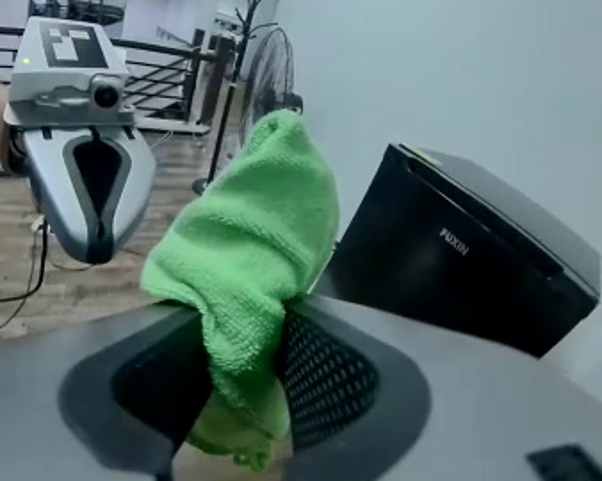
The estimated depth of the surface at (152,353) from the camera is 0.070 m.
From the surface at (95,275) to the surface at (244,237) it is 1.607 m.
In this photo, of the surface at (50,130) and the surface at (357,25), the more distant one is the surface at (357,25).
A string stretched from the surface at (271,88) to the surface at (152,353) would measure 1.392 m.
The range from the camera to the surface at (312,95) is 1.443 m.
As far as I can tell, the surface at (271,88) is 1.208 m from the camera.
In camera coordinates, the surface at (244,237) has a depth of 0.099 m.
